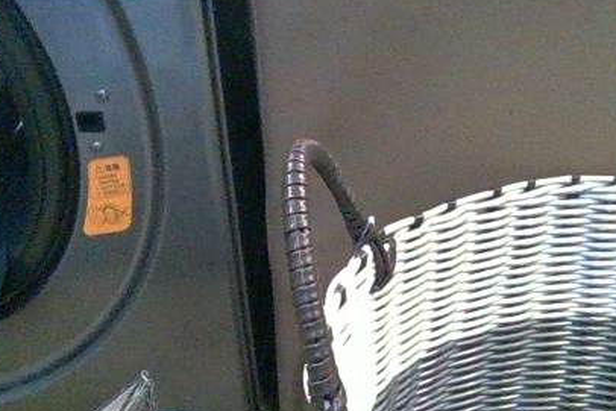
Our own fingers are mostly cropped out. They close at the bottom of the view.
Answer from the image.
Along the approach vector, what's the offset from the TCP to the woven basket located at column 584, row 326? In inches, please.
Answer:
approximately 12.0 inches
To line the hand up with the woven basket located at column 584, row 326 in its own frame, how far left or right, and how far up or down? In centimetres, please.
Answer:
18.0 centimetres right; 21.3 centimetres down
